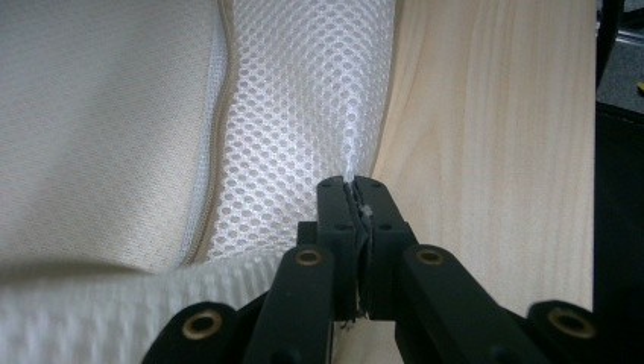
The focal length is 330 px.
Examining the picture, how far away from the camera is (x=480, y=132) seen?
0.413 feet

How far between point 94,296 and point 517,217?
13.5cm

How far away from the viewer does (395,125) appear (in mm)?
125

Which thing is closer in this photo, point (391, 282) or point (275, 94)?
point (391, 282)

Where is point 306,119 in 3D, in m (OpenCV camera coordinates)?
(-0.005, -0.020, 0.104)

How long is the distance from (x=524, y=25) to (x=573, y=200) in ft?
0.261

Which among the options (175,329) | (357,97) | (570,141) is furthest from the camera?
(570,141)

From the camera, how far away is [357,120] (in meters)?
0.101

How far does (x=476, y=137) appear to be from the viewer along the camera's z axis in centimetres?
12.5

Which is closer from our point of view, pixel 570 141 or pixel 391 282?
pixel 391 282

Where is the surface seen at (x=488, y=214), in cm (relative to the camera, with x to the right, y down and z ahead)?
(5.9, 1.1, 11.6)

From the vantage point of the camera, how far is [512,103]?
13.0 cm

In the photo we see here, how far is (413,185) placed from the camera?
119 millimetres

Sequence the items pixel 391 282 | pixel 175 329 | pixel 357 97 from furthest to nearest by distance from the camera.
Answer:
pixel 357 97, pixel 391 282, pixel 175 329

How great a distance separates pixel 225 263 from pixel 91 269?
0.038 meters

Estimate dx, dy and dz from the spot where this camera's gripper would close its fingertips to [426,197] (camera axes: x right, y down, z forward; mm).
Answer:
(27, -2, 4)

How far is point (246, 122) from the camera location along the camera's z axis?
0.102m

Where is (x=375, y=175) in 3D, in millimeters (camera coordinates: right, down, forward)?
(16, -2, 101)

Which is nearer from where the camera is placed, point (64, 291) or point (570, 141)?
point (64, 291)

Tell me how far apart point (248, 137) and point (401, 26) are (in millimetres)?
88

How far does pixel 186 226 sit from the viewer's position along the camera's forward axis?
95 millimetres

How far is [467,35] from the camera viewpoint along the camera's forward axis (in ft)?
0.460

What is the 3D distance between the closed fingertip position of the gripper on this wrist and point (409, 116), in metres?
0.043

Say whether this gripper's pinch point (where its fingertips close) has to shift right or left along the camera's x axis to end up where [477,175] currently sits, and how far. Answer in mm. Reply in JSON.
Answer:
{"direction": "right", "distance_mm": 47}

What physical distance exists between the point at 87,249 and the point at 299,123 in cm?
7.1

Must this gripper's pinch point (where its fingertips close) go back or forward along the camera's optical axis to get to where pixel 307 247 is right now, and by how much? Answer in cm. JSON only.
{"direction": "back", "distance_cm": 4.2}
